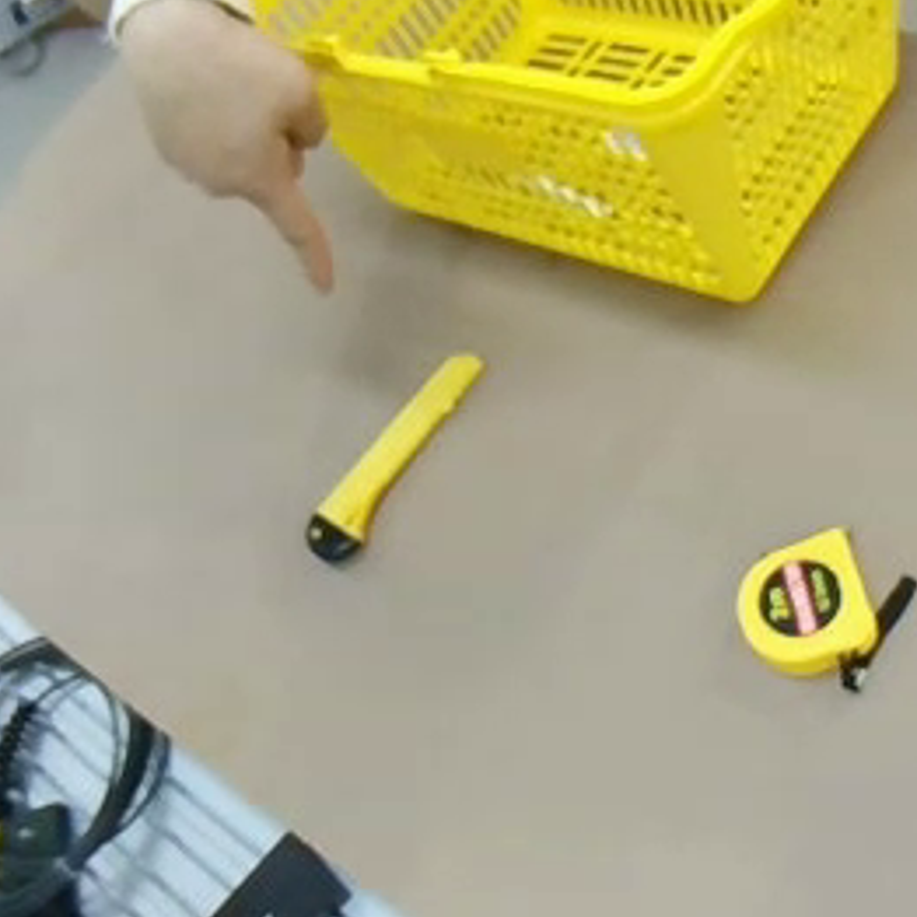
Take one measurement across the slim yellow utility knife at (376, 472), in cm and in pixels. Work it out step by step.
True size ≈ 14.4 cm
Edges: (321, 554), (458, 354)
Size in pixels = √((458 − 321)² + (554 − 354)²) = 242 px
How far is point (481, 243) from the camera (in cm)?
81.8
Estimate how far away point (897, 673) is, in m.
0.572
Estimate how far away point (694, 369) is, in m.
0.700
